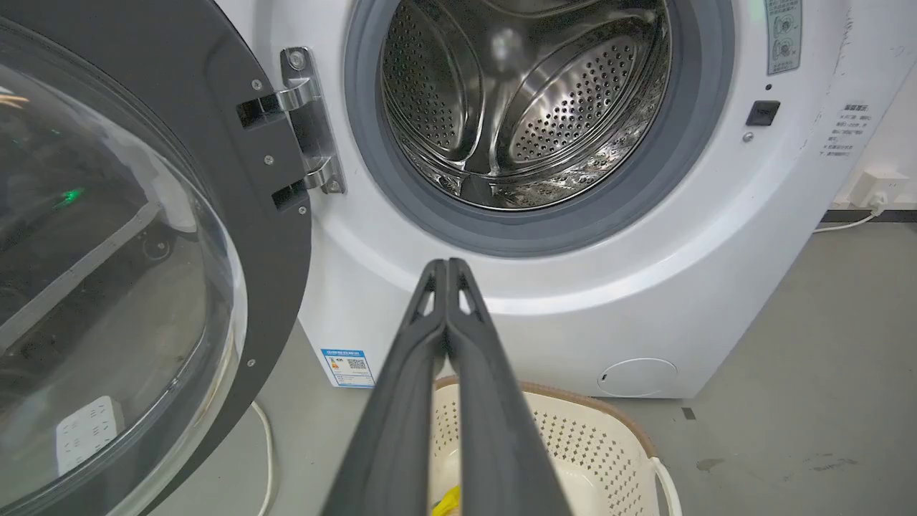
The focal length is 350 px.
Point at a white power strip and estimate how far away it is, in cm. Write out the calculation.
Location: (90, 427)
Edge pixels: (71, 414), (96, 451)
Apparent span = √((96 - 71)² + (451 - 414)²) = 45 px
Actual span ≈ 3.5 cm
Distance from the camera = focal length · actual span / apparent span = 350 · 3.5 / 45 = 27.2 cm
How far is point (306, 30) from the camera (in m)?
0.294
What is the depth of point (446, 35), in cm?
36.1
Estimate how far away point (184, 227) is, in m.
0.259
